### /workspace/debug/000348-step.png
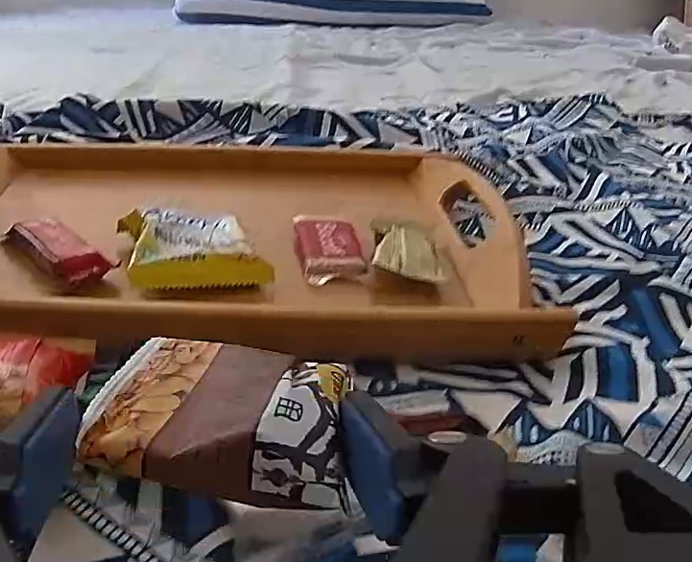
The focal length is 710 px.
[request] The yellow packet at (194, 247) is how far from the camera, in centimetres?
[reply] 37.5
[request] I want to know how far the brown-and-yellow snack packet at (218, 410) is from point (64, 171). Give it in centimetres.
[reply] 42.3
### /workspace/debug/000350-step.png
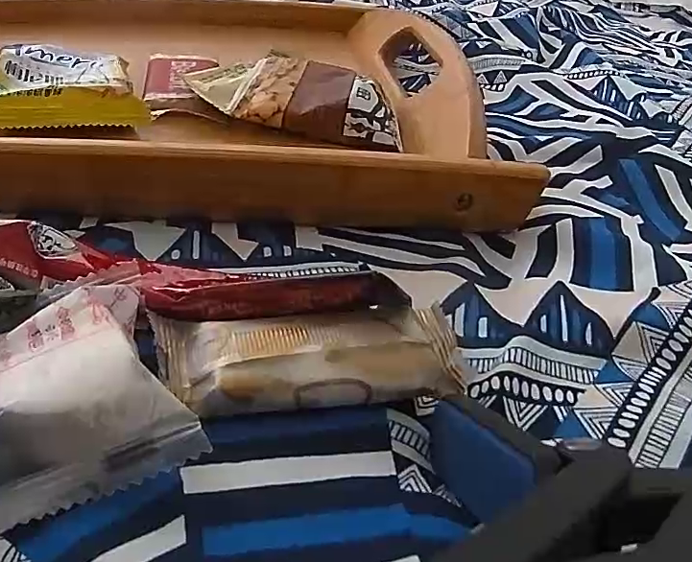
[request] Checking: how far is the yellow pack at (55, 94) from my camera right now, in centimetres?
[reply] 25.7
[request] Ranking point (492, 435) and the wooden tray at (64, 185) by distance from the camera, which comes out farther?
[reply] wooden tray at (64, 185)
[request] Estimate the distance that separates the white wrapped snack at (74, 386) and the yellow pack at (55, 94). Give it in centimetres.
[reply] 16.8
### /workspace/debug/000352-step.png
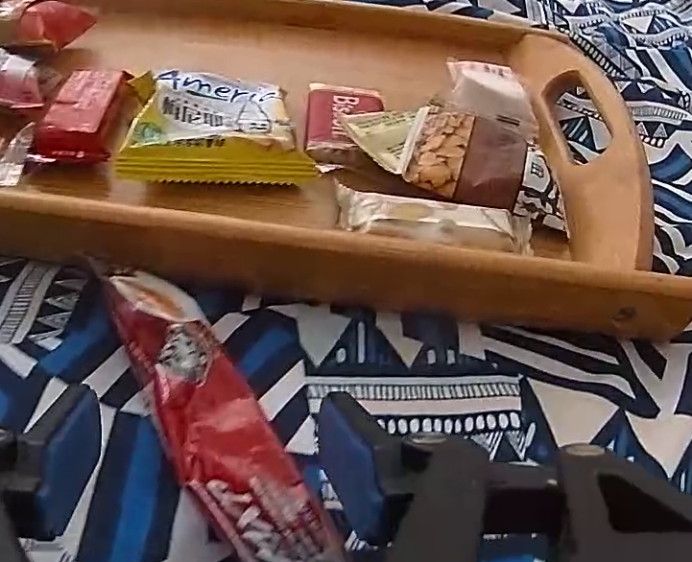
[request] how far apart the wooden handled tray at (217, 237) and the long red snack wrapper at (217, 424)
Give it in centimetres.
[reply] 9.1
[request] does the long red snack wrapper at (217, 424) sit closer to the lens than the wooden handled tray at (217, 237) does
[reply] Yep.
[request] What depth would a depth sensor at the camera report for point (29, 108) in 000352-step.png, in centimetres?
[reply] 27.9
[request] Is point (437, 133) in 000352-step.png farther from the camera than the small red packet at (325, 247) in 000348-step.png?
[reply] Nope.
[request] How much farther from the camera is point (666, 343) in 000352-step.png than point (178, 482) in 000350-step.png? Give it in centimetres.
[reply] 10.4
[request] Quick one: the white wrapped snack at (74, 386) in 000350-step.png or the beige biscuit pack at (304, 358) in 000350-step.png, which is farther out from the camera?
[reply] beige biscuit pack
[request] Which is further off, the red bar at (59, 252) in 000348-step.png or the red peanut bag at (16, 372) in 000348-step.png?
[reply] red bar
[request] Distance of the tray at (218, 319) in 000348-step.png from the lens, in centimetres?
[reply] 31.3
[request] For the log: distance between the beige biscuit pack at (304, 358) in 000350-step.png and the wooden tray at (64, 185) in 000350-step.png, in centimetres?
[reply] 11.7
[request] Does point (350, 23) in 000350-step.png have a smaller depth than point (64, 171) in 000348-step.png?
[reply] Yep.
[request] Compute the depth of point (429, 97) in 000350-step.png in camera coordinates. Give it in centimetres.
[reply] 29.8
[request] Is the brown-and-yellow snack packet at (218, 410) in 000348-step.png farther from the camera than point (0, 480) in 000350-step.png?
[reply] Yep.
